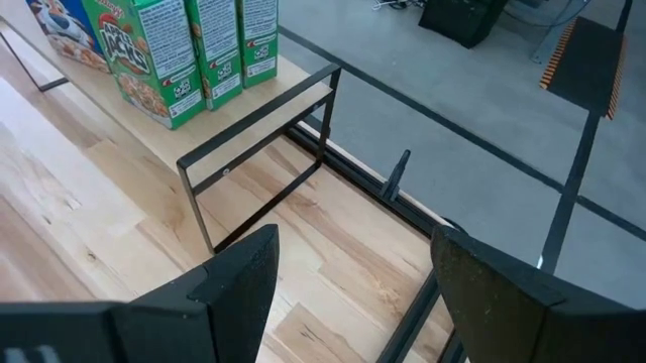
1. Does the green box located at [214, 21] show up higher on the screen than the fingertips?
yes
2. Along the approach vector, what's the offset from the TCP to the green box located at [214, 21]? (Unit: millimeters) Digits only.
205
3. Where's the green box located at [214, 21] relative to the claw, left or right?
left
